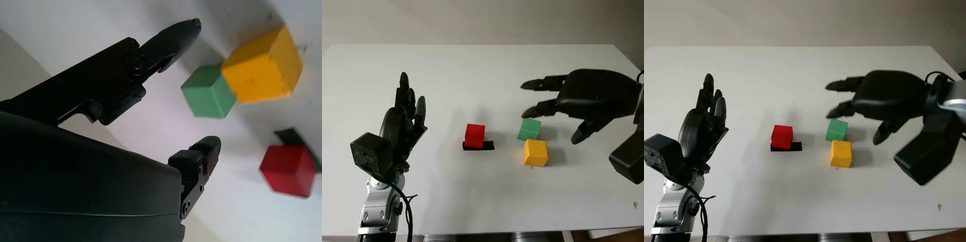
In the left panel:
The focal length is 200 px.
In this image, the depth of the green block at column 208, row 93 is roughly 22.7 cm.
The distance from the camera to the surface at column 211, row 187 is 51.2 cm.
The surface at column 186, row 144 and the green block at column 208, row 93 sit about 22.4 cm from each other.
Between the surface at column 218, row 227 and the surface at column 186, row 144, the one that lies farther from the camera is the surface at column 218, row 227.
